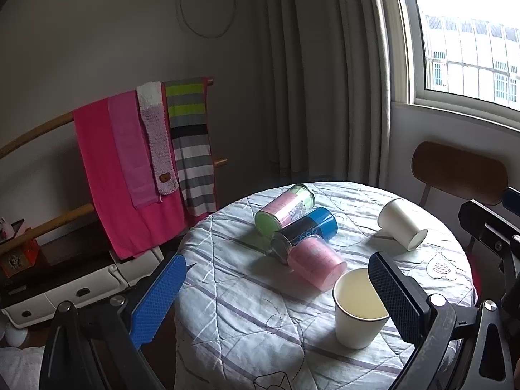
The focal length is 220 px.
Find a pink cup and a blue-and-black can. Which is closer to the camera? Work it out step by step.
Pink cup: at (313, 260), depth ≈ 28.9 cm
Blue-and-black can: at (319, 221), depth ≈ 36.3 cm
Compare the depths: 28.9 < 36.3
Closer: pink cup
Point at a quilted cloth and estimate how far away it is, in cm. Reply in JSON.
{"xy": [257, 345], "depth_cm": 21.7}
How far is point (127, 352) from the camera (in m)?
0.04
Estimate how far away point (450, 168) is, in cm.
65.0
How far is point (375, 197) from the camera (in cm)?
52.1
